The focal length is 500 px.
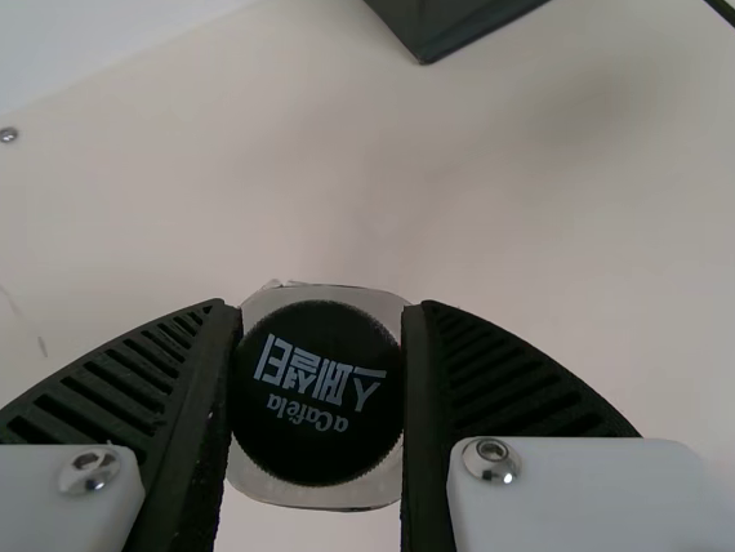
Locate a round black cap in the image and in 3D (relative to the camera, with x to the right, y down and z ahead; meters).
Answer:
(317, 394), at (-0.010, 0.024, 0.105)

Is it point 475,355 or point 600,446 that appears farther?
point 475,355

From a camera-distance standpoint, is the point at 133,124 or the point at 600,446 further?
the point at 133,124

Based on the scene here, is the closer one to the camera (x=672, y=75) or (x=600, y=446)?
(x=600, y=446)

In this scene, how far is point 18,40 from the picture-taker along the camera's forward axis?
0.34 metres

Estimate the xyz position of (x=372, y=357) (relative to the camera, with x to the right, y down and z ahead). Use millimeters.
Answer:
(1, 17, 108)

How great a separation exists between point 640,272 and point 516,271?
96mm

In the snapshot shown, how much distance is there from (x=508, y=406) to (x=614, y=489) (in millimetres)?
24

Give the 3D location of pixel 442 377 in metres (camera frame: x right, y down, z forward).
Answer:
(0.014, 0.019, 0.095)

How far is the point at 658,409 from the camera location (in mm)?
349

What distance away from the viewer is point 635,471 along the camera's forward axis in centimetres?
6.7

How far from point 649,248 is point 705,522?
375 mm

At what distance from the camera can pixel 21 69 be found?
35.7cm

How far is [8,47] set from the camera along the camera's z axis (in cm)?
34.0

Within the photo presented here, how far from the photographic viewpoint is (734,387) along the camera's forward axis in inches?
14.10

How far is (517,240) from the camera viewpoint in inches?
15.01

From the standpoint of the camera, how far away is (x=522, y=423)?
8.4 cm

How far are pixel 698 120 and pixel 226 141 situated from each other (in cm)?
39.8
